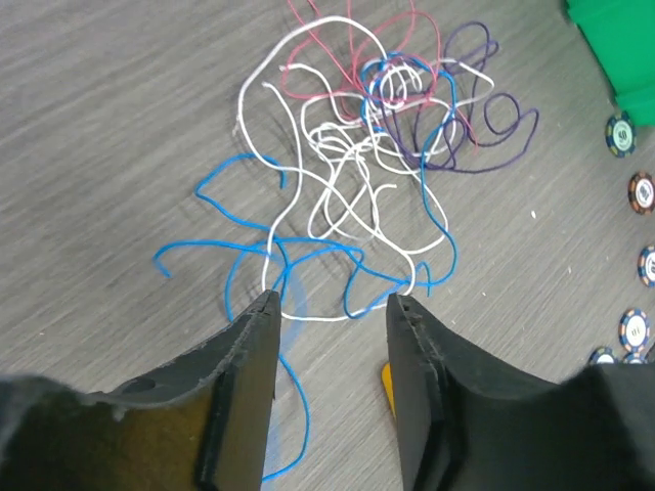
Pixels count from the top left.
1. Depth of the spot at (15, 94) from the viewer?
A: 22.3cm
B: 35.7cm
A: 22.3cm
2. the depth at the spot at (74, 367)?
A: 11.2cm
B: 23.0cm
B: 23.0cm
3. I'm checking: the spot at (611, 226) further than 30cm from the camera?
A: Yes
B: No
A: Yes
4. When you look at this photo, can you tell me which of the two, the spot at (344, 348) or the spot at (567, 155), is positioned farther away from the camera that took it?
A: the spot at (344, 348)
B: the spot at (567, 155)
B: the spot at (567, 155)
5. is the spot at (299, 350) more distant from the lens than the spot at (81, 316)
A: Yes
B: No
A: Yes
